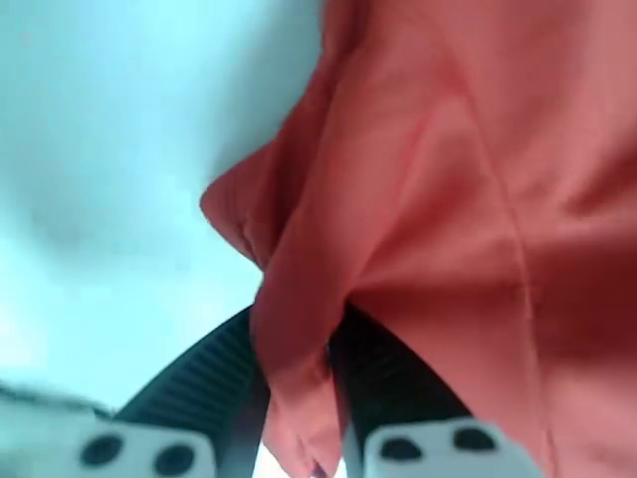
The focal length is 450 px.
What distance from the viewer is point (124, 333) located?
13.8 cm

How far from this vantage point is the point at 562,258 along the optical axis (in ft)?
0.402

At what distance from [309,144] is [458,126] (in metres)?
0.036

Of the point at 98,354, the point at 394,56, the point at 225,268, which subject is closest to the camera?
the point at 394,56

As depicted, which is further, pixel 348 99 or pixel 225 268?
pixel 225 268

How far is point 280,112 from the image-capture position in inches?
3.92

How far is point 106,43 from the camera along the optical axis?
0.312ft

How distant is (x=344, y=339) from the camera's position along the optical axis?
0.109 m

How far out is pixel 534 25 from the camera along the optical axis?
0.315ft

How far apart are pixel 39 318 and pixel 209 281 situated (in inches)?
2.27

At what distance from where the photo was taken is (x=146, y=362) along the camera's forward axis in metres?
0.143

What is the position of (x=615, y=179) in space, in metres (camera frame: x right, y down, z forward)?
(0.070, -0.015, 0.111)

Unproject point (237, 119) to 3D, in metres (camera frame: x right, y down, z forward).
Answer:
(-0.021, -0.027, 0.101)

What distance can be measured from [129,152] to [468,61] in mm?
81

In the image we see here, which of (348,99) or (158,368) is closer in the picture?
(348,99)

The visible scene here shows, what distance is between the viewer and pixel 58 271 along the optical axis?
0.420ft

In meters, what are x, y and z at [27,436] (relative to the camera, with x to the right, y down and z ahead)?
(-0.101, 0.066, 0.149)

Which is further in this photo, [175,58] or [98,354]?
[98,354]

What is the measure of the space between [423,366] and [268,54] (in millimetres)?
74

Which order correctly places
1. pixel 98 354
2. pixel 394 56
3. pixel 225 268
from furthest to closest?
pixel 98 354 → pixel 225 268 → pixel 394 56

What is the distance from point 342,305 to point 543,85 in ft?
0.234

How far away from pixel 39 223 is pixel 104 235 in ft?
0.057

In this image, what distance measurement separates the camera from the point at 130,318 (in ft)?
0.441
